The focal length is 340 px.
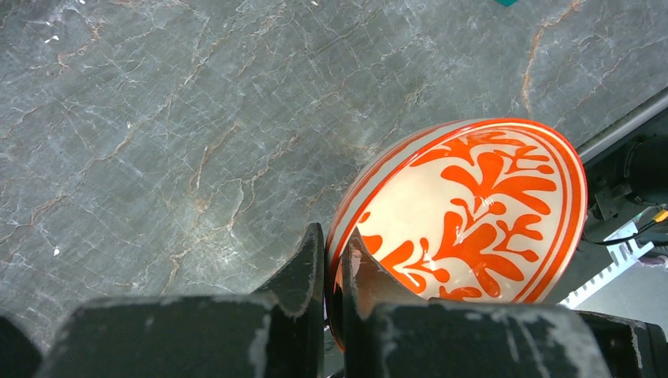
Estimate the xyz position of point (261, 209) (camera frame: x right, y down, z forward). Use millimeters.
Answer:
(-62, 16, 270)

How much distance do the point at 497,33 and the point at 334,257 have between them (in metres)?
0.285

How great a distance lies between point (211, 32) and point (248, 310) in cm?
27.1

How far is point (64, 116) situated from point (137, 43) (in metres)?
0.074

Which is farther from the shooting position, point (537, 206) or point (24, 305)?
point (24, 305)

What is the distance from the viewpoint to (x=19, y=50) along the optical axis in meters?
0.233

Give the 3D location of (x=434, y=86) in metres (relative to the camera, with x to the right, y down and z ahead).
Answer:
(0.081, -0.088, 0.289)

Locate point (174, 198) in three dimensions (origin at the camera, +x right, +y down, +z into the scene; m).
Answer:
(-0.125, 0.007, 0.258)

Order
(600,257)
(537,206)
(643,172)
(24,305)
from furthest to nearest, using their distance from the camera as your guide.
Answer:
(600,257)
(643,172)
(24,305)
(537,206)

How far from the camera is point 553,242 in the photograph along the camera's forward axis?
0.499ft

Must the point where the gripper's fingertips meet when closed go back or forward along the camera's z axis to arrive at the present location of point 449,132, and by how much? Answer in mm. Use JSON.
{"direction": "back", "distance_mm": 44}

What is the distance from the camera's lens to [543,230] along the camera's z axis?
15.3 cm

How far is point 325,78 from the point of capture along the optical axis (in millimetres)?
272

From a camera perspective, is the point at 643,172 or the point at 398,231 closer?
the point at 398,231

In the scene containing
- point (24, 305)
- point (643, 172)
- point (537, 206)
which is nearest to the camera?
point (537, 206)

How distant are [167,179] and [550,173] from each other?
0.246 m

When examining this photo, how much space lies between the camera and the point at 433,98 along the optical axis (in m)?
0.290

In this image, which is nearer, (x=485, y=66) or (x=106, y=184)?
(x=106, y=184)

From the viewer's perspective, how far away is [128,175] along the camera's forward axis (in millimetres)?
251

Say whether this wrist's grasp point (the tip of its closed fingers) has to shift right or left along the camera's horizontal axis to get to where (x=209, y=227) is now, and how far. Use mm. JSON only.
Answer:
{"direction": "left", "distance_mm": 98}

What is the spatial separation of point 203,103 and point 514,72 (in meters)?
0.266

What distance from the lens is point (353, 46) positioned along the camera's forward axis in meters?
0.274

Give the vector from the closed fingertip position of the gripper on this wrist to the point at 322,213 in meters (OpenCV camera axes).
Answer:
(-0.012, 0.001, 0.130)

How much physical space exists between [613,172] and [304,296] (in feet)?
1.185

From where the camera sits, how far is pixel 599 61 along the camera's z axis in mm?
317

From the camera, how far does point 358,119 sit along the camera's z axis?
279mm

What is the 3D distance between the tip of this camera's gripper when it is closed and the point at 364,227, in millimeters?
17
